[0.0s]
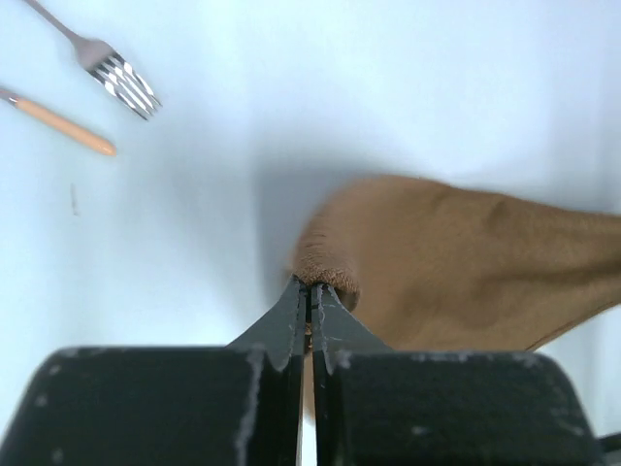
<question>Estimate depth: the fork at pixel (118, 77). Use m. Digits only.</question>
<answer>0.295</answer>
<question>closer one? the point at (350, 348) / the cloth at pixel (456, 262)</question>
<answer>point at (350, 348)</answer>
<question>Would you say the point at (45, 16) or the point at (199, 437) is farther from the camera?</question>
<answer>point at (45, 16)</answer>
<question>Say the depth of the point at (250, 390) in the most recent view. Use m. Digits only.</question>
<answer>0.035</answer>
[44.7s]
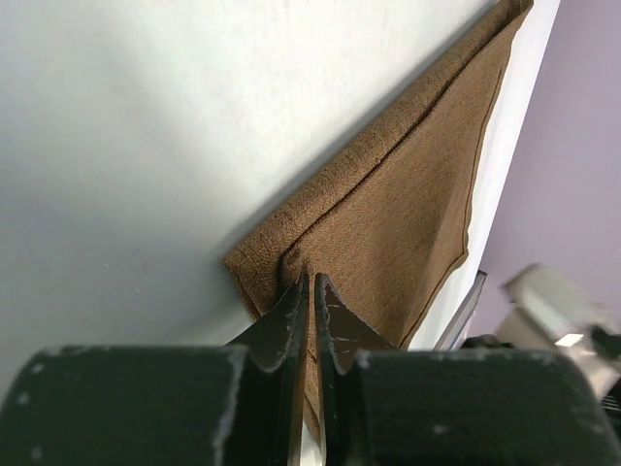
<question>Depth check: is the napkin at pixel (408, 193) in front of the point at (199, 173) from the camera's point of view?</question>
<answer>no</answer>
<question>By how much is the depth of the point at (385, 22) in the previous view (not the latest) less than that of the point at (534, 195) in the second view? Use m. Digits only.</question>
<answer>0.195</answer>
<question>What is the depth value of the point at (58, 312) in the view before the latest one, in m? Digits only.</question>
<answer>0.303</answer>
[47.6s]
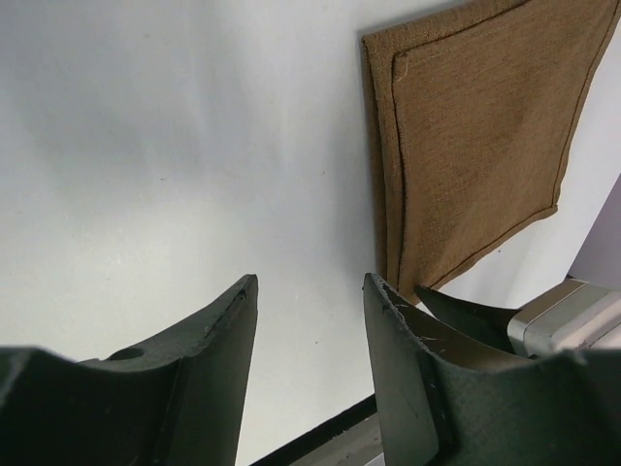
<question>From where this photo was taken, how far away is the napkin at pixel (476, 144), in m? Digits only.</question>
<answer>0.282</answer>
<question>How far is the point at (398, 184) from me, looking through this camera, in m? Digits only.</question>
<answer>0.249</answer>
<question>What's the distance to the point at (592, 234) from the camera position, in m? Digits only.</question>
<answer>0.617</answer>
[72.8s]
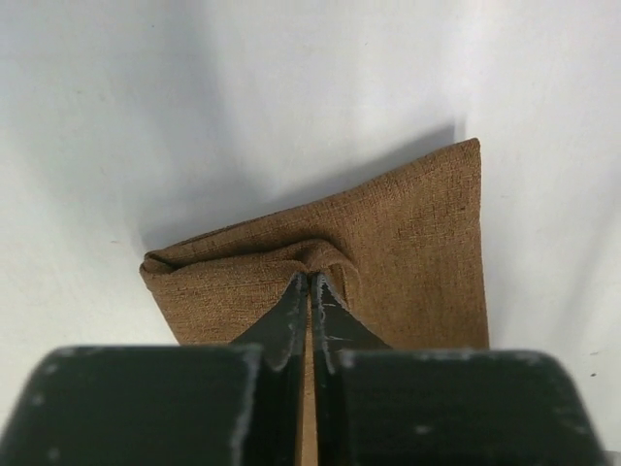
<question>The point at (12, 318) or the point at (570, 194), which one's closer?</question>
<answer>point at (12, 318)</answer>
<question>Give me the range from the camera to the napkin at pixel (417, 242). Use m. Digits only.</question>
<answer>0.172</answer>
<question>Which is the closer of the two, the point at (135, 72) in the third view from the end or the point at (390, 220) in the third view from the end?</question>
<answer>point at (135, 72) in the third view from the end</answer>
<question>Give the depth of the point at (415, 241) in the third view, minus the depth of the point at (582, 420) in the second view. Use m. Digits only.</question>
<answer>0.270</answer>
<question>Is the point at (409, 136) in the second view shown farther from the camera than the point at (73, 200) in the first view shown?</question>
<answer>no</answer>
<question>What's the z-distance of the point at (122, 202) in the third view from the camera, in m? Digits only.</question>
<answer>0.171</answer>
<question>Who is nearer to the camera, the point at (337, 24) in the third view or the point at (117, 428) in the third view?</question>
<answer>point at (117, 428) in the third view</answer>
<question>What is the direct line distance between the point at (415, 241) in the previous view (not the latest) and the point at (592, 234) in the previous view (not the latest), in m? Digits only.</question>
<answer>0.493</answer>
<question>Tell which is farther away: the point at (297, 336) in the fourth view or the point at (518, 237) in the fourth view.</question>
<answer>point at (518, 237) in the fourth view</answer>
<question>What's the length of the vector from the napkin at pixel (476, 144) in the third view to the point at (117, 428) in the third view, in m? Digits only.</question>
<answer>0.290</answer>
